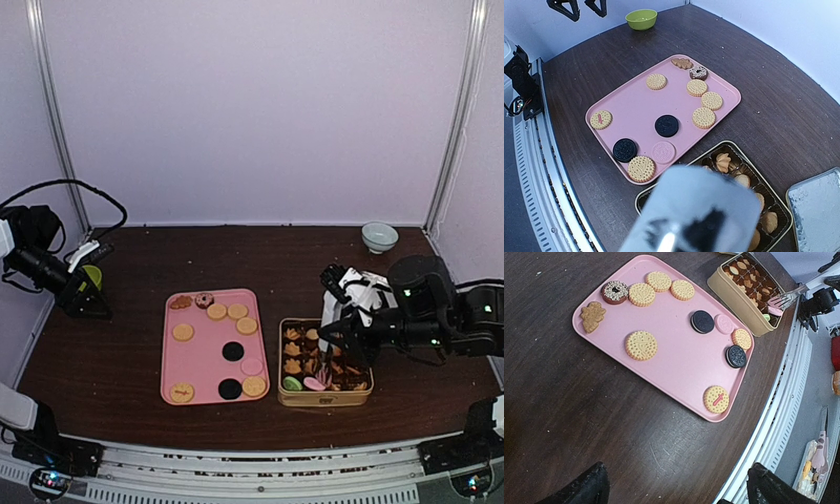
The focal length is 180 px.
The gripper is lined up with the silvery lid @ (819,202) once it moves 294 mm right and 162 mm down.
Along the camera's viewing axis, the silvery lid @ (819,202) is 257 mm out.
